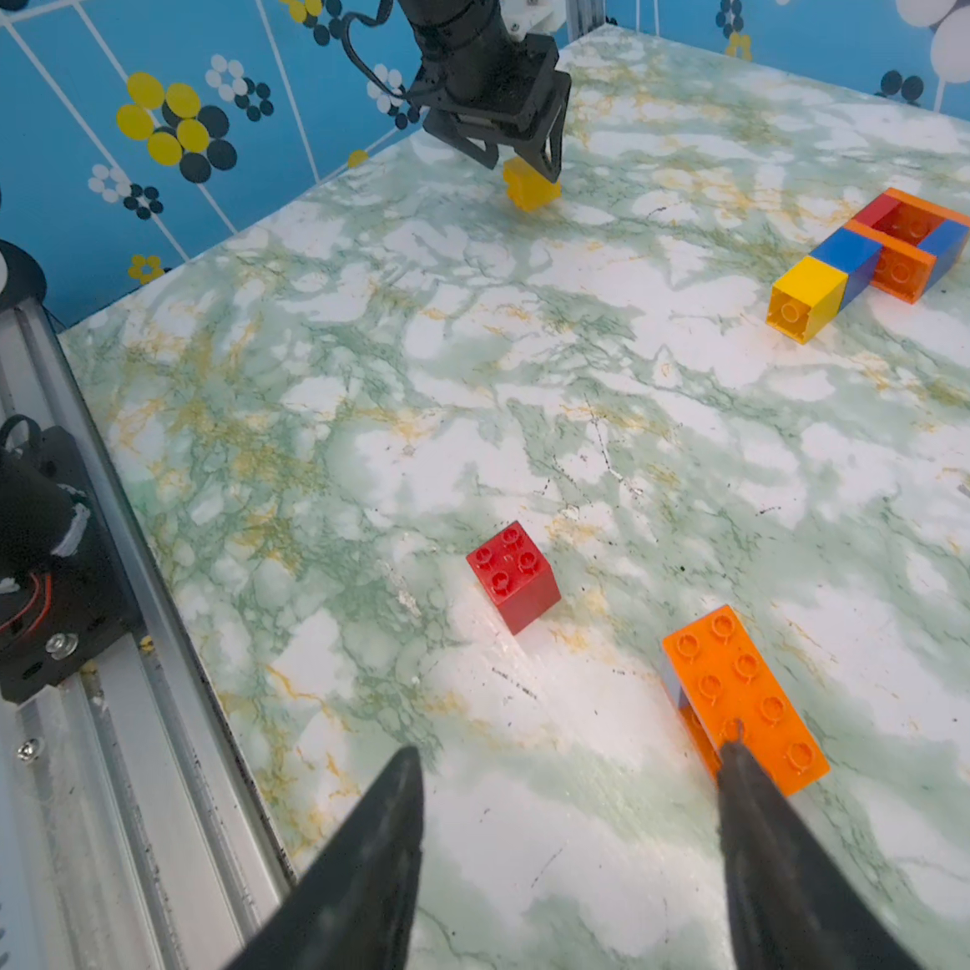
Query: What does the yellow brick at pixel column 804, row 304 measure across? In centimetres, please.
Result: 4.6 cm
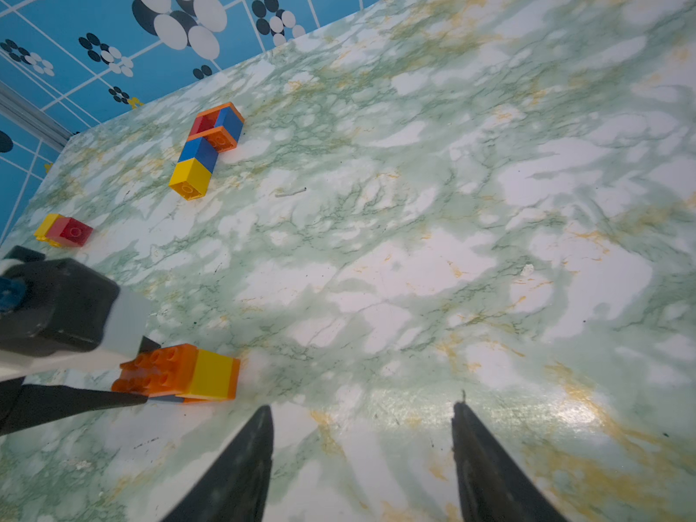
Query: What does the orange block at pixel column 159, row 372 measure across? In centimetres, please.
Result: 3.4 cm
